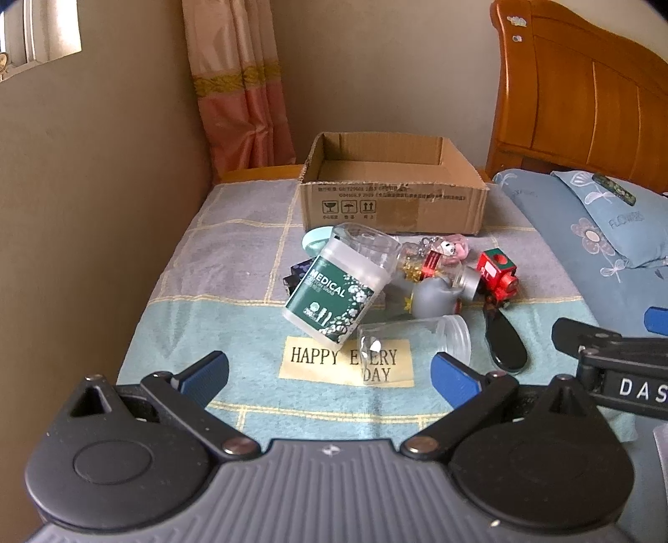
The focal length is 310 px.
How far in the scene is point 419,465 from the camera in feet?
0.173

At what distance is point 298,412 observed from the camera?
9.62 inches

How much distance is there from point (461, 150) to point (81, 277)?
1.208 metres

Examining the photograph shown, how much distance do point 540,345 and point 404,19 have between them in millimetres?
1021

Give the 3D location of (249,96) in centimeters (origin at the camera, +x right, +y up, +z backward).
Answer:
(-21.0, 47.6, -68.4)

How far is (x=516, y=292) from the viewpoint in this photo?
0.332m

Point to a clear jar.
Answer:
[417, 338]

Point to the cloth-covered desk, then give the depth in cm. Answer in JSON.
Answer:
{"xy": [234, 267], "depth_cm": 38.1}

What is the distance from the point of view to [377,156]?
58.1 cm

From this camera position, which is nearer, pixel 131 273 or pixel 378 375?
pixel 378 375

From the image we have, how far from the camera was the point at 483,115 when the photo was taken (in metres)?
0.908

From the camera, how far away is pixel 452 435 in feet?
0.203

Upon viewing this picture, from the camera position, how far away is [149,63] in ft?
1.593

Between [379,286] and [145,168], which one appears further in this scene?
[145,168]

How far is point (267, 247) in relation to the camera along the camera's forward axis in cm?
41.0

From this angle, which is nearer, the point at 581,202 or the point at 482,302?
the point at 482,302

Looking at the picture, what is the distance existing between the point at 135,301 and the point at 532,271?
2.426ft

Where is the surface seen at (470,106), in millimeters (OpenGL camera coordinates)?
(498, 618, -896)

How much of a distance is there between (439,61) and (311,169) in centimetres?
77.3
